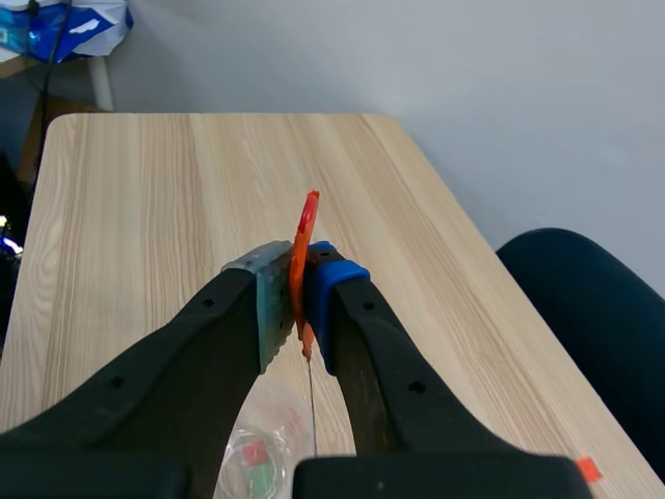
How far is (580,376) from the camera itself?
481 mm

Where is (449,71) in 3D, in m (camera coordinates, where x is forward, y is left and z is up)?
(0.728, -0.199, 0.317)

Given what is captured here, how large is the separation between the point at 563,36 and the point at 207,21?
63.9 cm

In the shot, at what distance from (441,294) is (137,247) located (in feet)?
1.252

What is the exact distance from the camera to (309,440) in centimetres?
37.7

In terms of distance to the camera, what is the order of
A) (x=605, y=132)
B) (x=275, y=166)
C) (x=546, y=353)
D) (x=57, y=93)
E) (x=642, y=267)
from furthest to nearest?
(x=57, y=93) > (x=642, y=267) > (x=605, y=132) > (x=275, y=166) > (x=546, y=353)

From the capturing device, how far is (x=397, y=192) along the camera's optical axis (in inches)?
25.80

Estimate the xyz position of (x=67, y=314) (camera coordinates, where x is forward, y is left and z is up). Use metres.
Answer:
(0.414, 0.280, -0.069)

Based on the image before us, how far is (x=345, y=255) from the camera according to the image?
54.3 cm

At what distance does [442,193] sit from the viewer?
678 mm

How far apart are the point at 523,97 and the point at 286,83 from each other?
453 mm

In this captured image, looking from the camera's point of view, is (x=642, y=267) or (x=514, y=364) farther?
(x=642, y=267)

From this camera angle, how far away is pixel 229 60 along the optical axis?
2.701 ft

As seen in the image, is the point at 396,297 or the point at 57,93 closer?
the point at 396,297

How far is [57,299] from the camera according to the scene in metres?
0.423

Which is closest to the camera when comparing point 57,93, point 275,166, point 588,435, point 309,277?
point 309,277

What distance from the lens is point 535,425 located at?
42.8cm

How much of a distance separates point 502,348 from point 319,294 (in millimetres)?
445

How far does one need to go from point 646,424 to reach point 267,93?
0.823 metres

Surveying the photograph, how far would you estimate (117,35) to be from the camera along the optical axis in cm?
75.9

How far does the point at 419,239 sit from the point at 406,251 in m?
0.035

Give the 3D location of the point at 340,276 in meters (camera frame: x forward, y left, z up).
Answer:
(0.103, 0.000, -0.007)

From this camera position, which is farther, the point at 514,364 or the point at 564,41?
the point at 564,41
